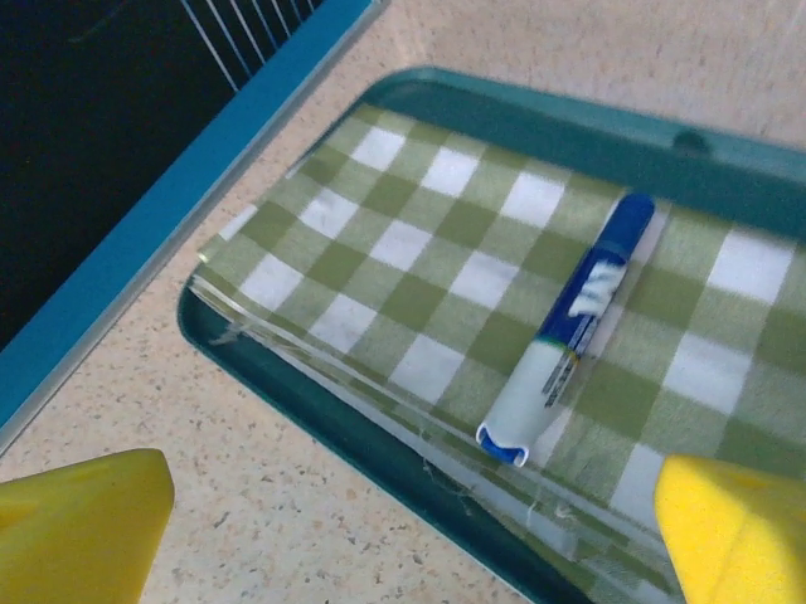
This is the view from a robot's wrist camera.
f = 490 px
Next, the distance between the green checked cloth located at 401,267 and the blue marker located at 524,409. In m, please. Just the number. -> 0.097
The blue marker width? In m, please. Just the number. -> 0.018
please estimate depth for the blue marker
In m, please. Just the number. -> 0.172
